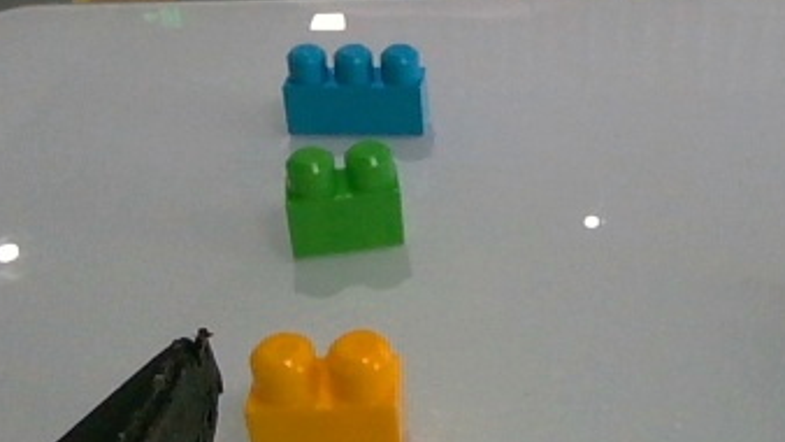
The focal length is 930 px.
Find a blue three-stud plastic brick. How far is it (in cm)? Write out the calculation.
Location: (356, 101)
Edge pixels: (284, 90), (426, 90)
Size in the image = 426 − 284 = 142 px
Physical size ≈ 9.7 cm
Depth = focal length × physical size / size in the image = 930 × 9.7 / 142 = 63.5 cm
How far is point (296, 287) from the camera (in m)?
0.51
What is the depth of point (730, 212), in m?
0.56
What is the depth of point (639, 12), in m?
0.85
